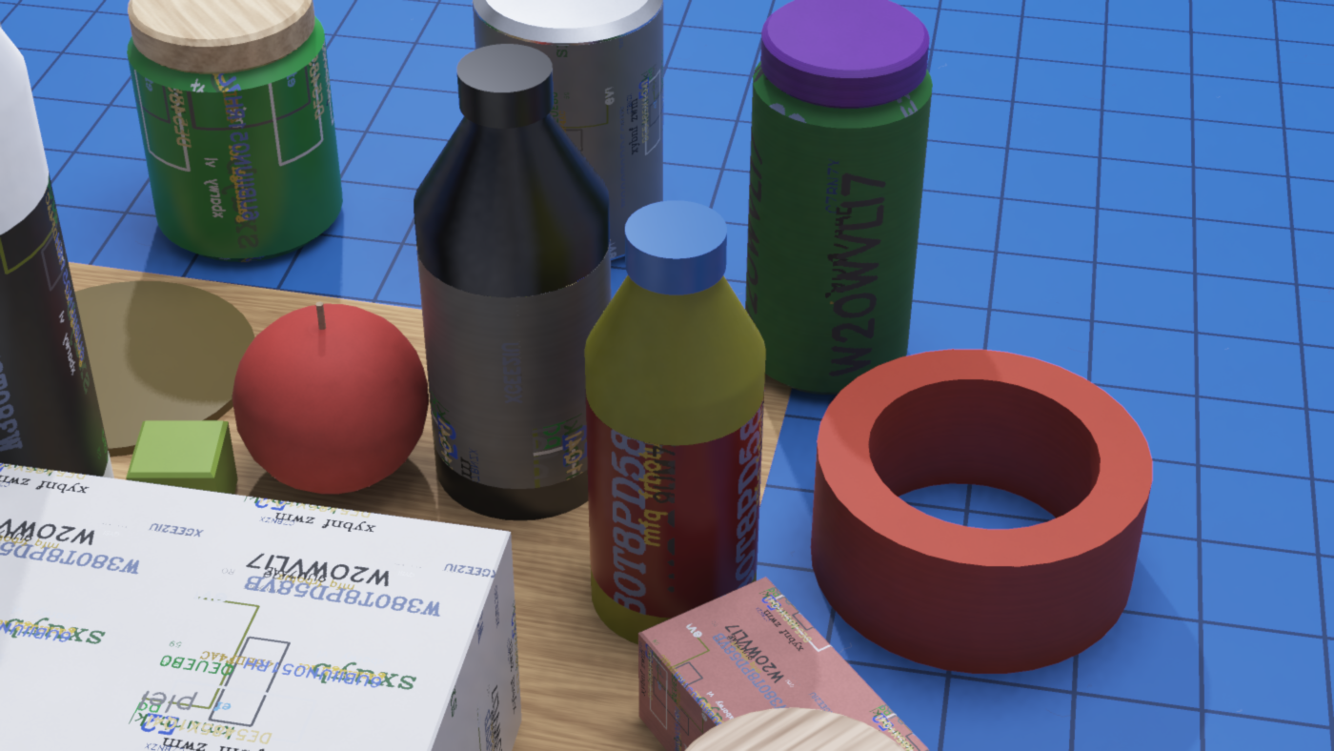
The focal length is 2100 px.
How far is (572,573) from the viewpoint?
71.5cm

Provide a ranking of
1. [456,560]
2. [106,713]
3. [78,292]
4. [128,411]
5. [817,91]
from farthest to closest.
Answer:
[78,292]
[128,411]
[817,91]
[456,560]
[106,713]

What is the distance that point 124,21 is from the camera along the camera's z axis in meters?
1.01

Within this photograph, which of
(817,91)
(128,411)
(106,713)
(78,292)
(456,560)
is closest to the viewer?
(106,713)

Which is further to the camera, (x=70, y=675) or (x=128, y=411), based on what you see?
(x=128, y=411)

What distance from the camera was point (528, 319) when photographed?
681 mm

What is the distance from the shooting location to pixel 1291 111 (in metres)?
0.95

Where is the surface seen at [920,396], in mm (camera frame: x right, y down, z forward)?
(87, 7, 722)

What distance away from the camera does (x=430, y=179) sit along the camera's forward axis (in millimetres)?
680

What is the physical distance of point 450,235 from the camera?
2.195 ft

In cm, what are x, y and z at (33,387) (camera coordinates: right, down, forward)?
(-19.4, 0.4, 64.4)

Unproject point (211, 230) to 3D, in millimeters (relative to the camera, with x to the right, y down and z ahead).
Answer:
(-182, -58, 841)

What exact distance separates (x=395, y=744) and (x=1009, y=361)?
0.925ft

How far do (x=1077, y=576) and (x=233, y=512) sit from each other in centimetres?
26.1

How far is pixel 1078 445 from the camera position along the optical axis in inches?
28.00

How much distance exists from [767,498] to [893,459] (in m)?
0.05

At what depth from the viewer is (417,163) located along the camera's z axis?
36.04 inches

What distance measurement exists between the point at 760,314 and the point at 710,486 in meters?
0.15

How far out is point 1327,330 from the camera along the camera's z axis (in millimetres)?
824

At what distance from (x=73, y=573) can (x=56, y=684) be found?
4.3cm

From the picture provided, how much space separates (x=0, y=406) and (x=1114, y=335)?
0.42 m

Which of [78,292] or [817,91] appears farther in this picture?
[78,292]

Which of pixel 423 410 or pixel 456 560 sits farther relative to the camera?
pixel 423 410
